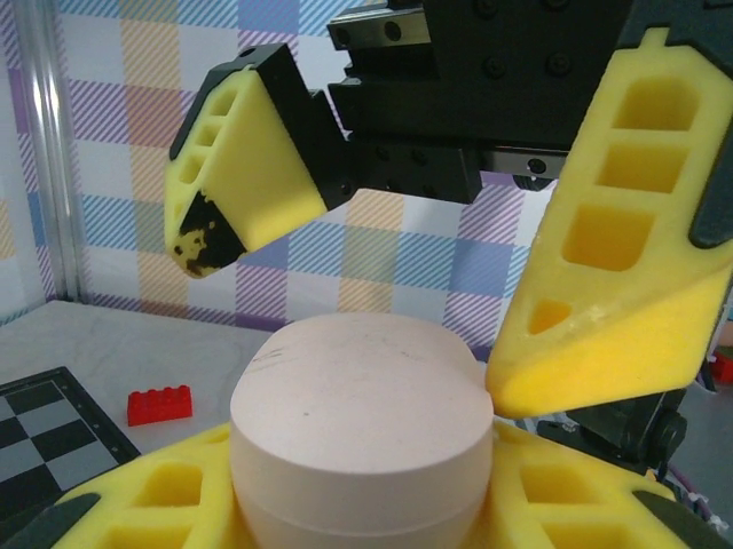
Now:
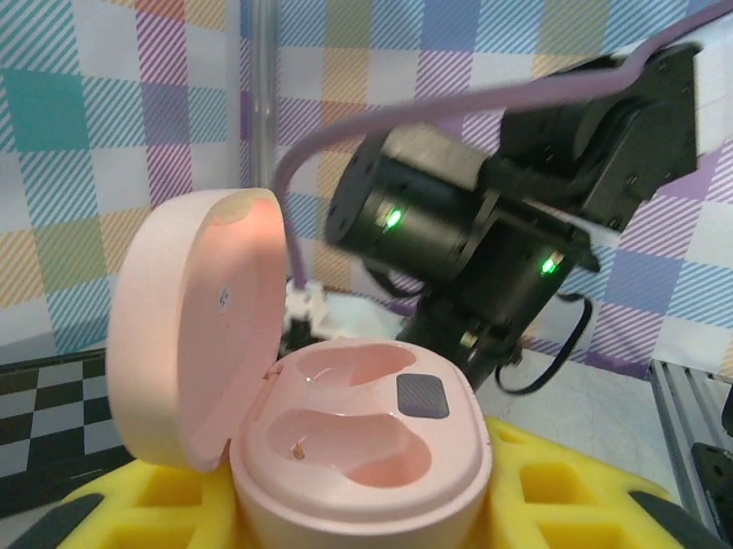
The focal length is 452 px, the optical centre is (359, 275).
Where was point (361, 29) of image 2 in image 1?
[165, 0]
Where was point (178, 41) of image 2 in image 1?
out of view
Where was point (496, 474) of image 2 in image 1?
on the gripper
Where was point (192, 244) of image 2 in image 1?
out of view
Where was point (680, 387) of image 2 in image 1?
hidden
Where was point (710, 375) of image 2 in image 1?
hidden
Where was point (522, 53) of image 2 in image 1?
hidden
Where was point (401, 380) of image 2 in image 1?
moved
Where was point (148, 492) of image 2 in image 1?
on the gripper
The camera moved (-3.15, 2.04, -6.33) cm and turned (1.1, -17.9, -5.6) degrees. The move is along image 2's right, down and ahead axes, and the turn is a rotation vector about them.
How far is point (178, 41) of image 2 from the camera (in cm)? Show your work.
Same point in image 1: out of view, so can't triangulate
Depth: about 66.7 cm
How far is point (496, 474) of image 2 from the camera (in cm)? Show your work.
Same point in image 1: it moves with the camera, so can't triangulate
Depth: about 6.4 cm
